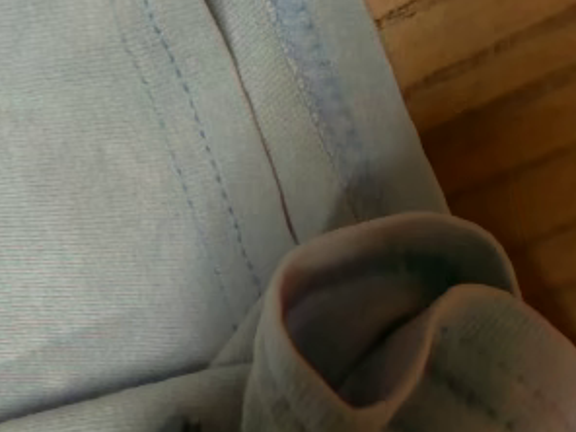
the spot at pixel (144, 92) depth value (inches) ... 4.3
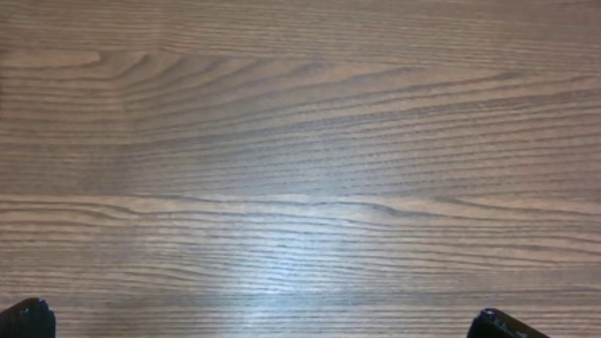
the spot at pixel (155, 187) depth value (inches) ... 12.6
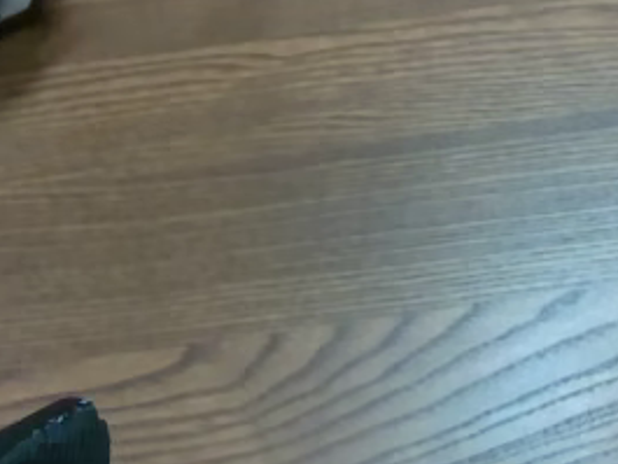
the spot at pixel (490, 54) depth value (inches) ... 15.5
